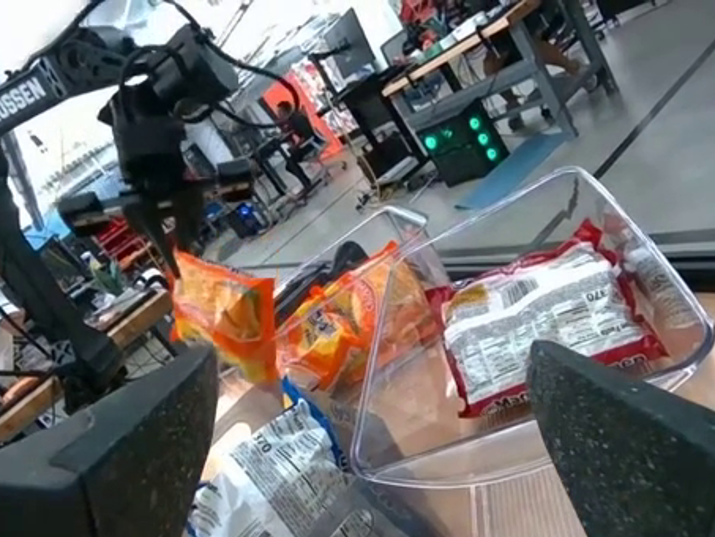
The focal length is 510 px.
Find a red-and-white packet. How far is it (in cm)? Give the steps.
Position in the image: (556, 297)
Edges: (453, 369), (630, 289)
Size in pixels = √((630 - 453)² + (369 - 289)²) = 194 px
Real size ≈ 12.1 cm
Distance = focal length × real size / size in pixels = 510 × 12.1 / 194 = 31.8 cm
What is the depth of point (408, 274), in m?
0.428
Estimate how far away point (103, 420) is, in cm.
7.0
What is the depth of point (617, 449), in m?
0.078
